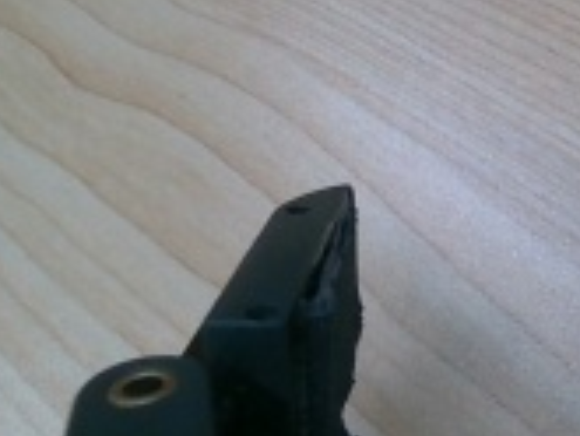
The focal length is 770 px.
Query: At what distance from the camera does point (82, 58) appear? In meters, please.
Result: roughly 0.175 meters
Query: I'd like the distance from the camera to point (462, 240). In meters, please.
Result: roughly 0.126 meters
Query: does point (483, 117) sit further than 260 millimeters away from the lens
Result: no
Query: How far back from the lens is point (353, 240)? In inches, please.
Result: roughly 3.8 inches
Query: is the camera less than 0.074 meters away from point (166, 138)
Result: no
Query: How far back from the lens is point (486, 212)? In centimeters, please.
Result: roughly 12.8 centimeters
